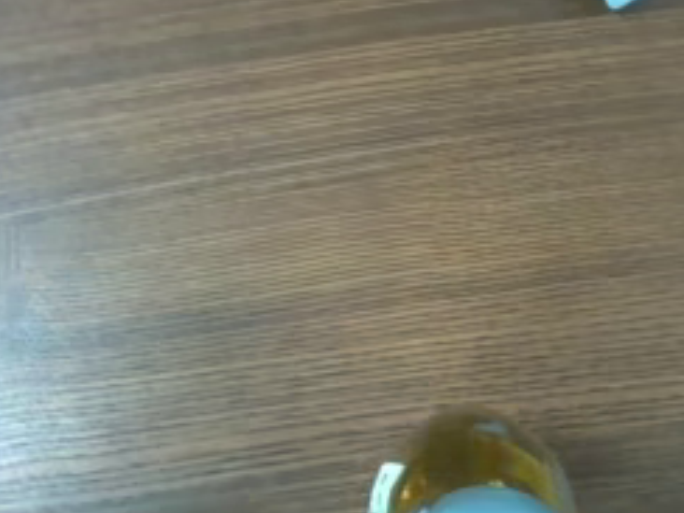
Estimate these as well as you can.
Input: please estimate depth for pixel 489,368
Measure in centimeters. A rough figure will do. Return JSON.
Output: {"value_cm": 31}
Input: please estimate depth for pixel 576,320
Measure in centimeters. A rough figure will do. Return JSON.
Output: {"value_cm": 32}
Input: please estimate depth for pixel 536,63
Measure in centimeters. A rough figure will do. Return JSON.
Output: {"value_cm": 34}
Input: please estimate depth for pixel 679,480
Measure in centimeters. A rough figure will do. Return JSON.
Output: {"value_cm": 30}
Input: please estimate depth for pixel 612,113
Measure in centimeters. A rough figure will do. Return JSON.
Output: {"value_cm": 33}
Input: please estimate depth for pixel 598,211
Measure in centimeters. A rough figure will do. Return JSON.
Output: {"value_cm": 32}
